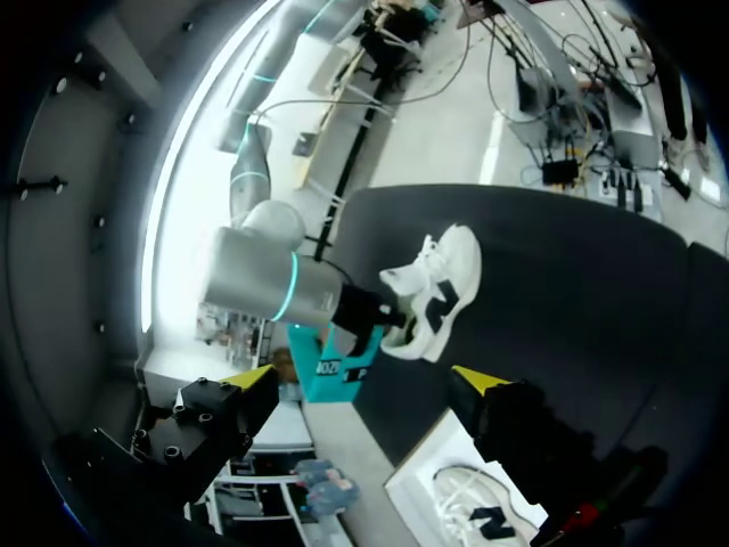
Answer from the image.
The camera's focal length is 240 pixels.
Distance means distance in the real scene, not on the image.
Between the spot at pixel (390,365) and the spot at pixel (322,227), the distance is 2.94 m.
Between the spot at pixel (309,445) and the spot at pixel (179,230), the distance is 3.30 m.
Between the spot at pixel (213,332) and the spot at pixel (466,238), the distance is 3.73 m.
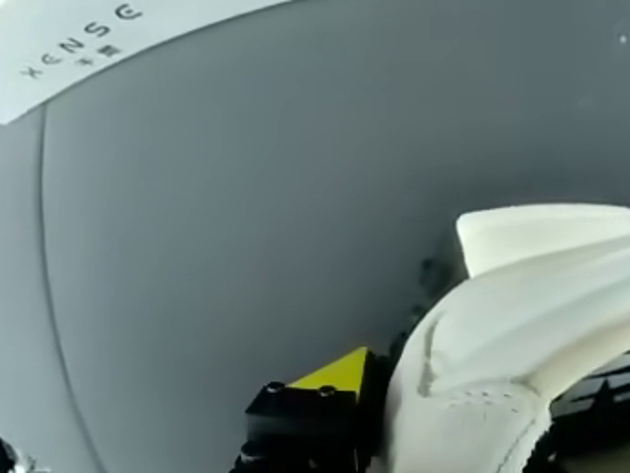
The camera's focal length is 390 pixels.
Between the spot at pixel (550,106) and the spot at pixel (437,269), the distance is 0.09 m.
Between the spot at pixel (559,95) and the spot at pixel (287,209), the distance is 0.14 m.
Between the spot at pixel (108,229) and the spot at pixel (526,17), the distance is 0.26 m.
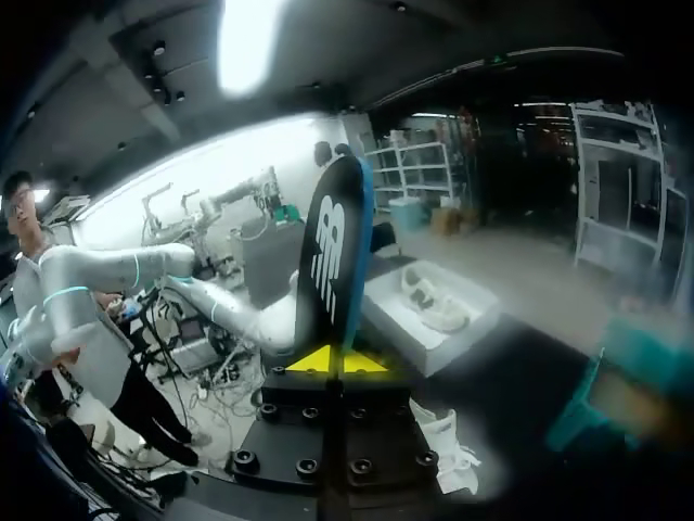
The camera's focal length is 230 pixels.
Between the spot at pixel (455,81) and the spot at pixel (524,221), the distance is 2.65 m.
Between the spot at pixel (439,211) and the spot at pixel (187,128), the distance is 4.77 m.
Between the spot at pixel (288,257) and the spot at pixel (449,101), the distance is 4.31 m.
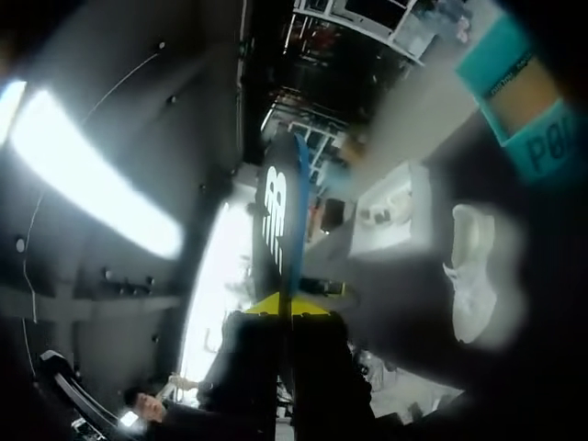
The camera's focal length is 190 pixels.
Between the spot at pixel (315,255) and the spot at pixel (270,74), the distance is 4.60 m.
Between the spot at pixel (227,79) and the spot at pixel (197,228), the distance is 3.57 m.
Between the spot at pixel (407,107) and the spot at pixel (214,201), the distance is 4.77 m.
